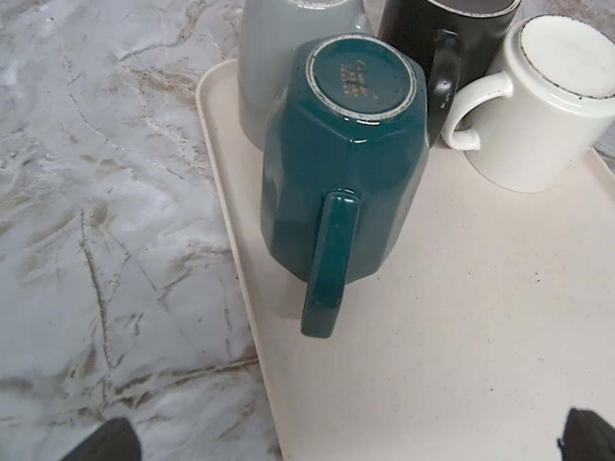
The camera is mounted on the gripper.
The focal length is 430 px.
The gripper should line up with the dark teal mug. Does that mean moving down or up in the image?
Up

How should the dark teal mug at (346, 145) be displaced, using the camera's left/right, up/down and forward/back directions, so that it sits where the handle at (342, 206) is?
Left: 0.2 cm; down: 2.2 cm; forward: 1.1 cm

